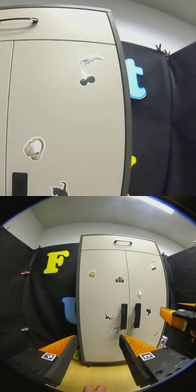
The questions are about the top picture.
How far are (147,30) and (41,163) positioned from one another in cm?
138.3

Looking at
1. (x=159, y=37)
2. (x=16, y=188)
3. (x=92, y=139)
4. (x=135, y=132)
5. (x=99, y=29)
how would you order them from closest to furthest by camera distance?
(x=16, y=188), (x=92, y=139), (x=99, y=29), (x=135, y=132), (x=159, y=37)

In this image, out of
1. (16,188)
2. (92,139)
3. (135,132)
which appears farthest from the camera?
(135,132)

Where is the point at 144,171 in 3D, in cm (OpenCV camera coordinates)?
(28.3, 42.6, 88.3)

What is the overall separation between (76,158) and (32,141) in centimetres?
9.8

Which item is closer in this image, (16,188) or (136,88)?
(16,188)

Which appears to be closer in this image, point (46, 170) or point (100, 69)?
point (46, 170)

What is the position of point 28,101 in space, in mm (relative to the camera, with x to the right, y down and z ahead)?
(-141, 7, 342)

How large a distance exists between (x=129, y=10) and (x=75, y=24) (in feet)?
3.890

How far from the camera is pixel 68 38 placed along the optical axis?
423 mm

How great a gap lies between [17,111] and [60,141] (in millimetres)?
113

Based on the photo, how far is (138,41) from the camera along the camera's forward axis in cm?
121.9

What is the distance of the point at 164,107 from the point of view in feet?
3.337

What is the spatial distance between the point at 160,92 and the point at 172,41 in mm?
688

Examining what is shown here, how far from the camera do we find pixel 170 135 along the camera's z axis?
0.934m

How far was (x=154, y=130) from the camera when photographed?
973 mm

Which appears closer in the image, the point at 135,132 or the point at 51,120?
the point at 51,120

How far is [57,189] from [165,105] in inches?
34.50

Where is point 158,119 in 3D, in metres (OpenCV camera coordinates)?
(0.360, 0.124, 0.998)

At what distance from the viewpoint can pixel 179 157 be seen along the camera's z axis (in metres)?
0.823

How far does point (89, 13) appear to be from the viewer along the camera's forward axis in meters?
0.472

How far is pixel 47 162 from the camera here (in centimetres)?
31.5

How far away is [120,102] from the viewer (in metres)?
0.397
